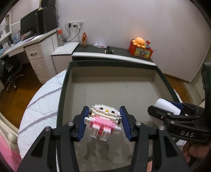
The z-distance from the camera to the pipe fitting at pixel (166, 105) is 11.1 cm.
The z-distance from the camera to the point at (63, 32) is 94.0 cm.
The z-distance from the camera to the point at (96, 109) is 9.8 cm.
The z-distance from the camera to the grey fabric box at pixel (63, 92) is 13.6 cm.
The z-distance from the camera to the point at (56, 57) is 88.1 cm.
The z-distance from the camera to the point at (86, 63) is 20.4 cm.
